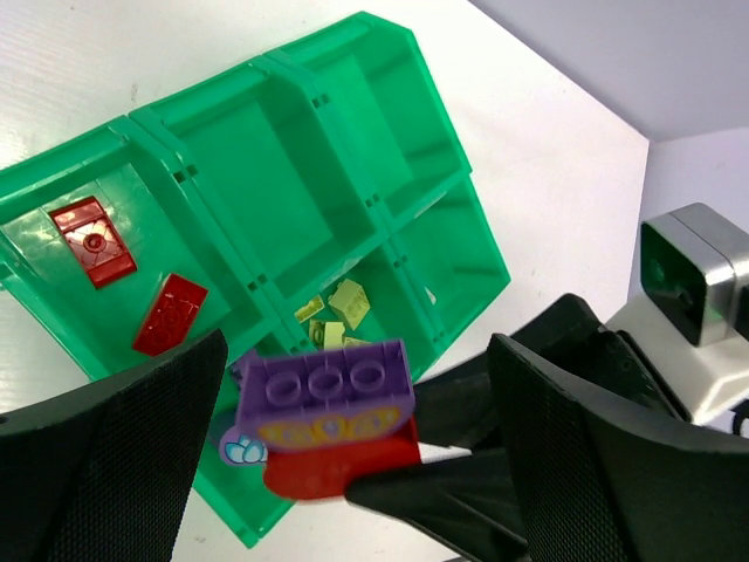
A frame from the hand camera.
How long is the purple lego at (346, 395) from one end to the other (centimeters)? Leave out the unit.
6.3
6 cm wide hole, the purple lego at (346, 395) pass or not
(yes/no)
Yes
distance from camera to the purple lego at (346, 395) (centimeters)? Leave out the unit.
16.8
